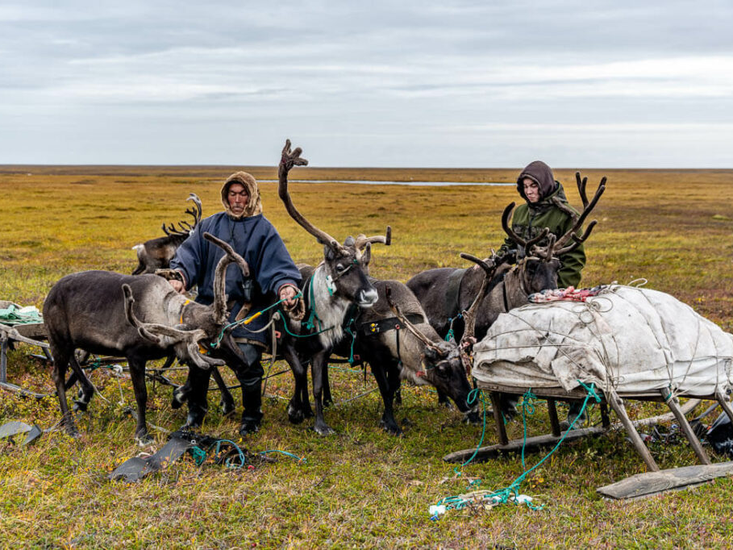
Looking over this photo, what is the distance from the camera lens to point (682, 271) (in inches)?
805

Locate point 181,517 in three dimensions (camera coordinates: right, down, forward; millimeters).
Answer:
(-1442, 1884, 5443)

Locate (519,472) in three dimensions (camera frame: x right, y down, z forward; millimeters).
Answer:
(1473, 1896, 6744)

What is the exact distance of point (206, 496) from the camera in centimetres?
577

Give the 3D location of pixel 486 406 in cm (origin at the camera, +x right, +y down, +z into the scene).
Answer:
(153, 168, 896)

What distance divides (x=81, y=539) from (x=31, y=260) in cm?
1881

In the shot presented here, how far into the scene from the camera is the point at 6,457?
637 cm

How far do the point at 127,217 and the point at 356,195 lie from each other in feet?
103

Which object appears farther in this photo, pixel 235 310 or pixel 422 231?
pixel 422 231

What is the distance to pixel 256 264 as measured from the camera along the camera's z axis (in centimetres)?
775

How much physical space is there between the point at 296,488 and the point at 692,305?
12.2 meters

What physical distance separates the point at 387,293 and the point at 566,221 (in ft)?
7.41

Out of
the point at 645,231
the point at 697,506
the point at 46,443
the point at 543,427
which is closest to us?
the point at 697,506

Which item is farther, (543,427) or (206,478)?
(543,427)

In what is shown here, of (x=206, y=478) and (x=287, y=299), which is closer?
(x=206, y=478)

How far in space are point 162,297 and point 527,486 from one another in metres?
4.07

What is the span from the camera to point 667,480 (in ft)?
19.6

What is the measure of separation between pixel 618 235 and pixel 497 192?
46.7 meters

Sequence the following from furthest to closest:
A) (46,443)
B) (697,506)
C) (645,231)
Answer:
(645,231)
(46,443)
(697,506)

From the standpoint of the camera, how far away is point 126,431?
296 inches

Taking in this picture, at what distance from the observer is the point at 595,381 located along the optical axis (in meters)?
5.81

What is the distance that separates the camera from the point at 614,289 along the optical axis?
6.76m

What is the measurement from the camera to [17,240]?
26447 mm
